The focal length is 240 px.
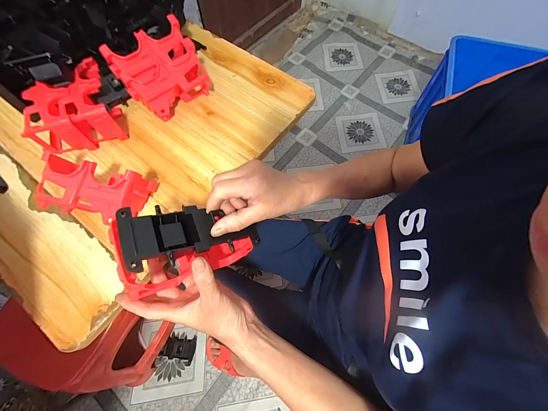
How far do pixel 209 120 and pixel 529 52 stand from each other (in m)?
1.282

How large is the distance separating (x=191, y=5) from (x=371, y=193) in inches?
43.26

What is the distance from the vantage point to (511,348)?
151 mm

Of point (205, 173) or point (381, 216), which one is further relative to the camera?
point (205, 173)

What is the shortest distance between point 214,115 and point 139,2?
28.8 cm

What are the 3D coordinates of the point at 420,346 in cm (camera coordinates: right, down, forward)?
(12.0, 11.6, 20.2)

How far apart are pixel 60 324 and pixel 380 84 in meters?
1.585

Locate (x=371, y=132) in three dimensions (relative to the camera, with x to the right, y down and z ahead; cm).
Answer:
(47.8, -35.9, 119.9)

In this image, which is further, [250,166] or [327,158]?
[327,158]

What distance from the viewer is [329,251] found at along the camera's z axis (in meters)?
0.480

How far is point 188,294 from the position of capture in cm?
31.5

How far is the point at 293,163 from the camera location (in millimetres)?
1112

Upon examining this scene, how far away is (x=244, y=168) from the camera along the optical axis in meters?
0.269

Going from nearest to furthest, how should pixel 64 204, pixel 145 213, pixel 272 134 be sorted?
pixel 64 204 → pixel 145 213 → pixel 272 134

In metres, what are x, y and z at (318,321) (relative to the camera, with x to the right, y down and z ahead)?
(0.079, 0.204, 0.432)

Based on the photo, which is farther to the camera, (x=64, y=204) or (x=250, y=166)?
(x=64, y=204)

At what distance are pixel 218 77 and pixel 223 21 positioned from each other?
43.25 inches

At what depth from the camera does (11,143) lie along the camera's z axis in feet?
1.582

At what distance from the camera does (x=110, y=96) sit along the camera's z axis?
499 millimetres

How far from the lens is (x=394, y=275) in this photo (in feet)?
0.856

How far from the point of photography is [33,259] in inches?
15.64

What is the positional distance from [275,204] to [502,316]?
7.93 inches

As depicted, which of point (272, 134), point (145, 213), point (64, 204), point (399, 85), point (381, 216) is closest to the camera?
point (381, 216)
